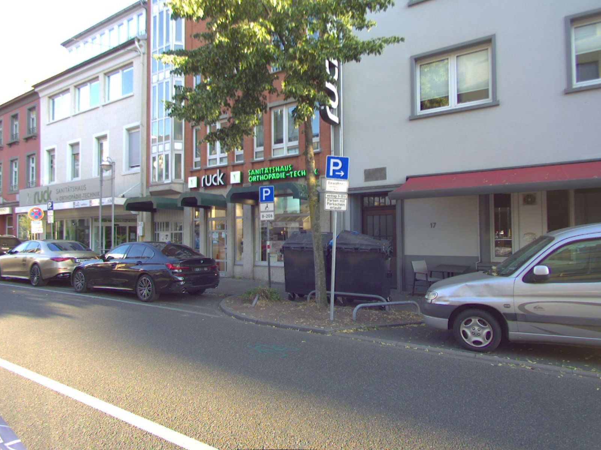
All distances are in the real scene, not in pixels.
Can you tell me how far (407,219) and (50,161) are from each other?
66.5 ft

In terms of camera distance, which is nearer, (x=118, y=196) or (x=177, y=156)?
(x=177, y=156)

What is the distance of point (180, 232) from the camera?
16.7 meters

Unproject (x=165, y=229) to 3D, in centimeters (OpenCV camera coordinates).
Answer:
(-562, 19, 1524)

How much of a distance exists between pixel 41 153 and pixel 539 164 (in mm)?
23582

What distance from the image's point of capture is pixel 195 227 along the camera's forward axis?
14962 mm

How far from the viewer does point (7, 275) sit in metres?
12.6

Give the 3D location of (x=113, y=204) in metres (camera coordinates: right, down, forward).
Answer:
(-7.31, -0.80, 14.26)

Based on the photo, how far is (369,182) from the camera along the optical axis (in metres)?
10.8

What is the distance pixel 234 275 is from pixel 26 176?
55.7 ft

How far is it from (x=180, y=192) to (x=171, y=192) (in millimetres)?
428

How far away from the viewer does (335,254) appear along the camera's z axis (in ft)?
27.3

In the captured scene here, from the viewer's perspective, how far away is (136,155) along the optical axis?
1657 centimetres

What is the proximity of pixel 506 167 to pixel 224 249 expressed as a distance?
34.5 ft

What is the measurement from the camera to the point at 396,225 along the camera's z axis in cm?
1071

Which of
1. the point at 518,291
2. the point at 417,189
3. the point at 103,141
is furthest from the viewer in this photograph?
the point at 103,141

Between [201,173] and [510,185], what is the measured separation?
10343 millimetres

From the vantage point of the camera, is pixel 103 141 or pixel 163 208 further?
pixel 103 141

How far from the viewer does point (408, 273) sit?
1019 cm

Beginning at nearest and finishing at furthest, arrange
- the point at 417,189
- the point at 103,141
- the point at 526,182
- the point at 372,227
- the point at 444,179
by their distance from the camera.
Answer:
1. the point at 526,182
2. the point at 417,189
3. the point at 444,179
4. the point at 372,227
5. the point at 103,141

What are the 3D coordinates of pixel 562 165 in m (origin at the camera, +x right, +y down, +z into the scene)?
(5.53, -1.23, 8.25)

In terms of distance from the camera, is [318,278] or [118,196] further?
[118,196]

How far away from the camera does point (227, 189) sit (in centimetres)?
1333
